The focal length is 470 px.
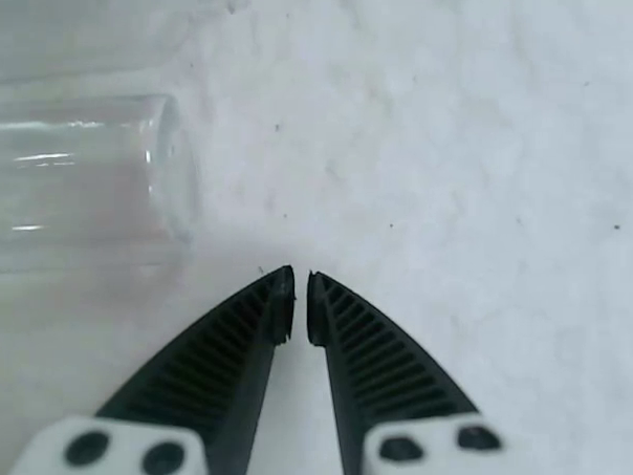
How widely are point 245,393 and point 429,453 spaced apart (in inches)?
1.55

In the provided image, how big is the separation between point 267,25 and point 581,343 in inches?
5.71

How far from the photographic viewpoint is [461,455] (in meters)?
0.074

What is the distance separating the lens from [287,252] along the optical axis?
151 mm

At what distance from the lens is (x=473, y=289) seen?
15.2 cm

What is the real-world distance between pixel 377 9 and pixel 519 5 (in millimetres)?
47

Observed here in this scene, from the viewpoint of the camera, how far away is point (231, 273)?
0.150 m

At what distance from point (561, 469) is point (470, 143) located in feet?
0.354

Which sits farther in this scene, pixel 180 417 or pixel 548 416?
pixel 548 416

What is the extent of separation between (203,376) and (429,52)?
0.401 feet

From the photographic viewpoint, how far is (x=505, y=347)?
15.1 cm

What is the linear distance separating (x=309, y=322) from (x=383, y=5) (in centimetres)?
10.6

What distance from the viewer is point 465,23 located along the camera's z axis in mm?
155

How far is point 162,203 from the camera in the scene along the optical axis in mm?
148

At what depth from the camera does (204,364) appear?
3.90 inches

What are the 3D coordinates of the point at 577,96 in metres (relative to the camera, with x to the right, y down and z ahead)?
(0.088, -0.047, 0.158)

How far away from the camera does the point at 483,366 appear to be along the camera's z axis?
0.494ft

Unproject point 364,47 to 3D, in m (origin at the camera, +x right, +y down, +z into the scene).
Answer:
(0.016, -0.063, 0.156)

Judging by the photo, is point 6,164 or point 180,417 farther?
point 6,164

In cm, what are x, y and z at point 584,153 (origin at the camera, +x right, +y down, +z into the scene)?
(8.9, -2.8, 15.7)
